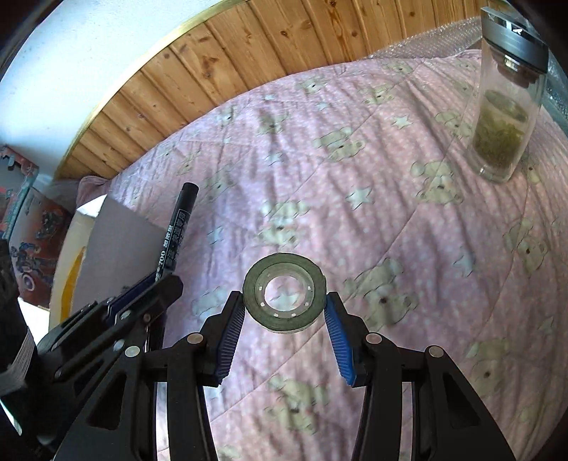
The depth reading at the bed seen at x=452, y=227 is 15.7 centimetres.
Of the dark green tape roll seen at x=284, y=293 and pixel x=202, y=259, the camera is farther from pixel x=202, y=259.
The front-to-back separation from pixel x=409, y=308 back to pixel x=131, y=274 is 9.6 centimetres.
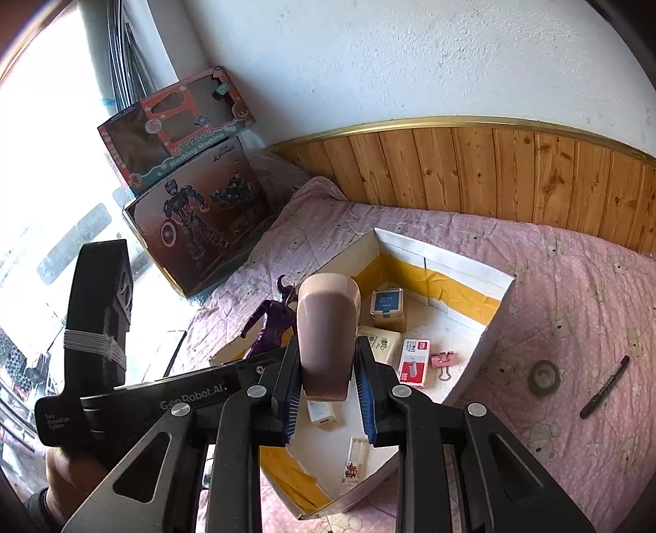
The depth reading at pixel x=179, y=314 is 61.2 centimetres.
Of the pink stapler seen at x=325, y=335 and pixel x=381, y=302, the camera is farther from pixel x=381, y=302.
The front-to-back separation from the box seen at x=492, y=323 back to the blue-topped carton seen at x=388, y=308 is 14.7 centimetres.
